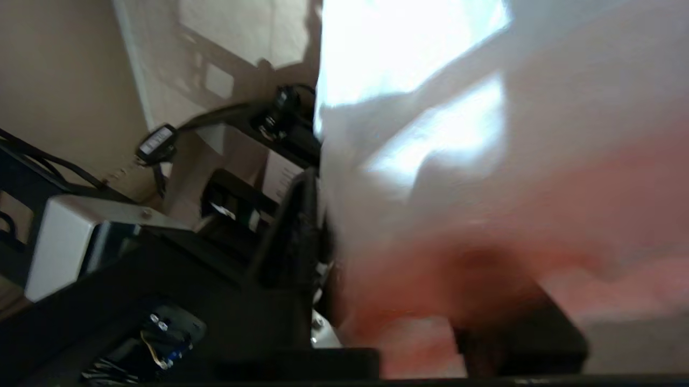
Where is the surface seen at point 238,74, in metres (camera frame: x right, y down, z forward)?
(-0.207, -0.233, 0.666)

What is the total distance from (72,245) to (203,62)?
19.01 inches

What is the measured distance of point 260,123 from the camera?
429 mm

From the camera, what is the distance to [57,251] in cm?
32.0

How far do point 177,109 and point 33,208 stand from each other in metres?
0.526

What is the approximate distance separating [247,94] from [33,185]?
16.58 inches

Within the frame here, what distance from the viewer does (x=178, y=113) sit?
80.0cm

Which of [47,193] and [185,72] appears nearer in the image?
[47,193]

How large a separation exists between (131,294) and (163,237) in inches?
2.99

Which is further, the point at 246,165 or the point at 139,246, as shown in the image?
the point at 246,165

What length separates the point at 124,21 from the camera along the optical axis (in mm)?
703

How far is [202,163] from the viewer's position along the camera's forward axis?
482 millimetres

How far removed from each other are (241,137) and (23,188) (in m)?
0.214

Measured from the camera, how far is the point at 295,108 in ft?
1.450

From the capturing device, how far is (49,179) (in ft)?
1.063

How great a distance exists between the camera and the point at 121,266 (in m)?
0.282

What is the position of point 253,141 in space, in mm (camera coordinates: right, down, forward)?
(-112, -66, 419)

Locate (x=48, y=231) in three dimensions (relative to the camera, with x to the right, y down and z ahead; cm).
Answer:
(-27.7, 3.4, 31.9)

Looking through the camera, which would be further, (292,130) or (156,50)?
(156,50)

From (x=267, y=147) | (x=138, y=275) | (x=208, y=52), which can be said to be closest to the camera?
(x=138, y=275)

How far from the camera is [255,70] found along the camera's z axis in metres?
0.646

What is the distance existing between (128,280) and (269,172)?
0.206 meters

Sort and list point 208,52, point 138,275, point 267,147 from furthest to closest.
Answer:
1. point 208,52
2. point 267,147
3. point 138,275
